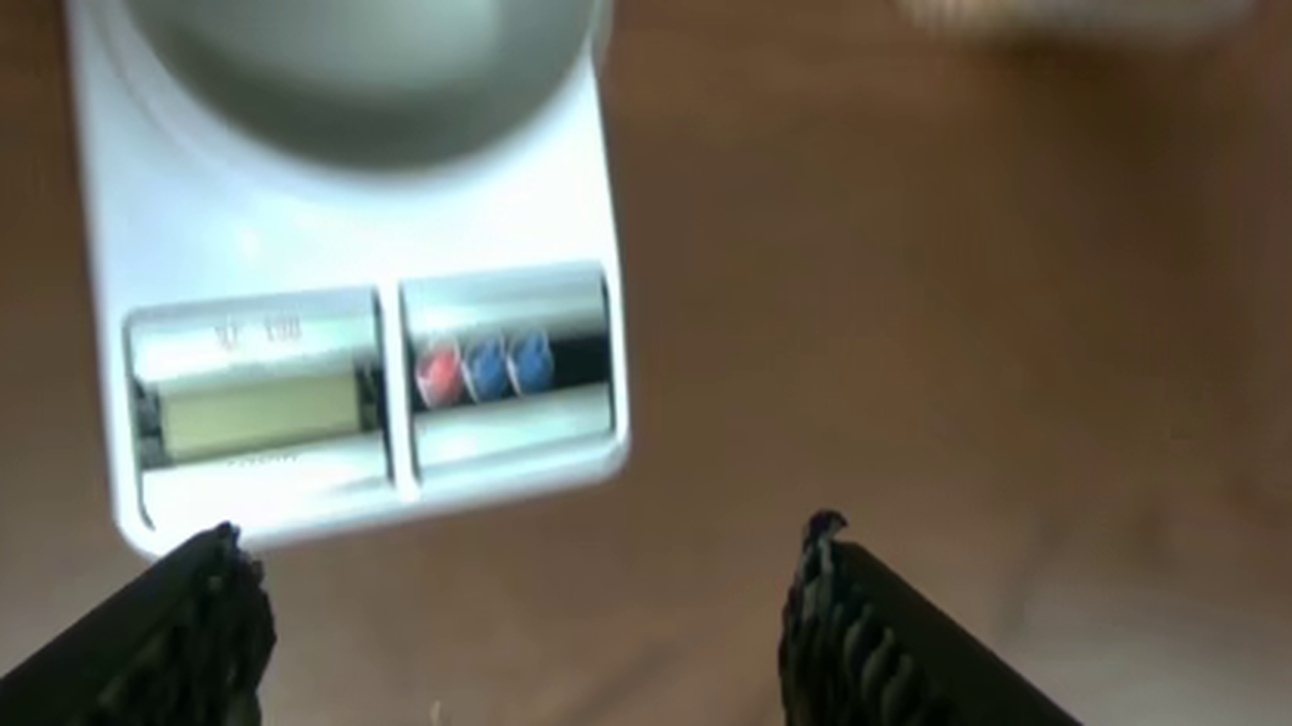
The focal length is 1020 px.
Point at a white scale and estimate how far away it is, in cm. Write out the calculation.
Location: (362, 316)
Endpoints: (84, 198), (604, 175)
Size in the image = √((604 - 84)² + (198 - 175)²) = 521 px
Actual size ≈ 14.9 cm
Distance from the camera = focal length · actual size / size in the image = 1020 · 14.9 / 521 = 29.2 cm
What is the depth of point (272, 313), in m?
0.271
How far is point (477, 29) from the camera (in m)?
0.285
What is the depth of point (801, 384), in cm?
37.2
